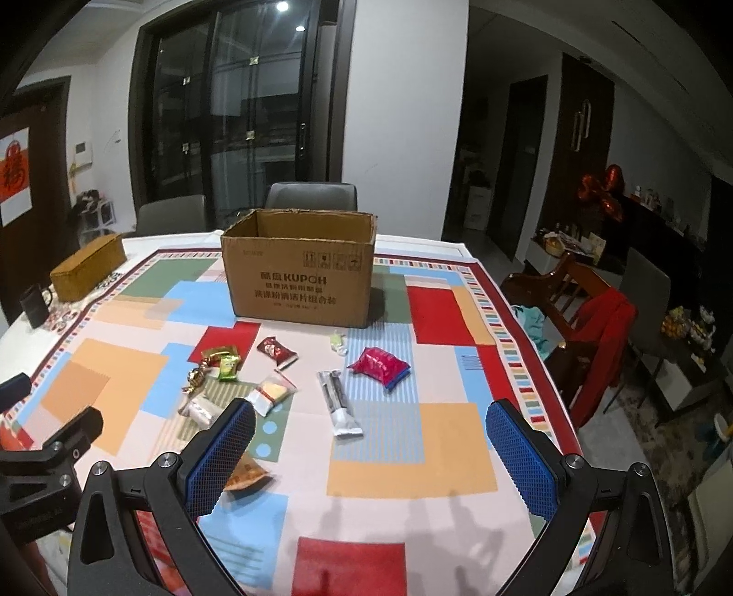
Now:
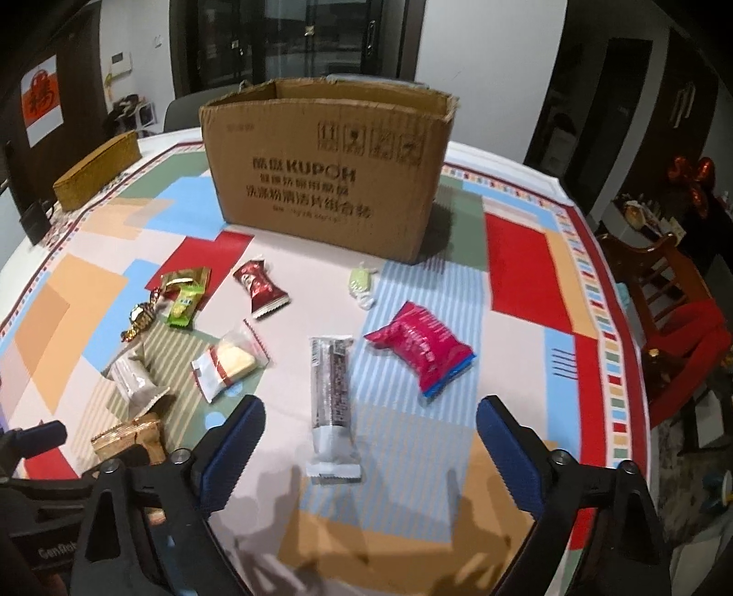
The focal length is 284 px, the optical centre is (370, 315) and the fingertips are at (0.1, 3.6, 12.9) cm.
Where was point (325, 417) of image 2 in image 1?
[337, 406]
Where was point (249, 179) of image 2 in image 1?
[257, 286]
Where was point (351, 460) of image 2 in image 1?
[355, 426]
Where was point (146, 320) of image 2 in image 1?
[200, 379]
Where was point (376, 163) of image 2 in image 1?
[337, 272]
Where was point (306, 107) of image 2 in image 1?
[296, 242]
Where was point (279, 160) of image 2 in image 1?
[279, 273]
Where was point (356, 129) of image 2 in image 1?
[325, 254]
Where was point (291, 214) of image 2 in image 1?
[286, 307]
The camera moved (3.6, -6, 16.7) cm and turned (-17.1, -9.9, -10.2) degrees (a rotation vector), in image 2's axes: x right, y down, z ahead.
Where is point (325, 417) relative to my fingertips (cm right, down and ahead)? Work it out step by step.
In image 1: (337, 406)
Lens distortion: small
With the camera's turn undone = (337, 406) rotated by (17.1, 9.9, 10.2) degrees = (379, 316)
Shift in y = 316 − 417 = -101 px
Pixels from centre = 316 − 315 = 1 px
Depth = (focal length × move down − pixels from centre × move ahead) / shift = (284 × (-6) − 1 × 16.7) / (-101) = (-1704 − 16.7) / (-101) = -1720.7 / (-101) = 17.0 cm
Right of the camera ≈ -2.8 cm
Down from the camera ≈ 6.5 cm
Offset = (right, down, depth) − fingertips = (-2.8, 6.5, 17.0) − (0.1, 3.6, 12.9) = (-2.9, 2.9, 4.1) cm
Between the fingers? no
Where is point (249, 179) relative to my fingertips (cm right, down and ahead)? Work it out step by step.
In image 1: (257, 286)
Lens distortion: too large to triangulate
Depth by eye ≈ 23.8 cm
Right of the camera ≈ -12.0 cm
Down from the camera ≈ -13.5 cm
Offset = (right, down, depth) − fingertips = (-12.0, -13.5, 23.8) − (0.1, 3.6, 12.9) = (-12.1, -17.1, 10.9) cm
Between the fingers? no
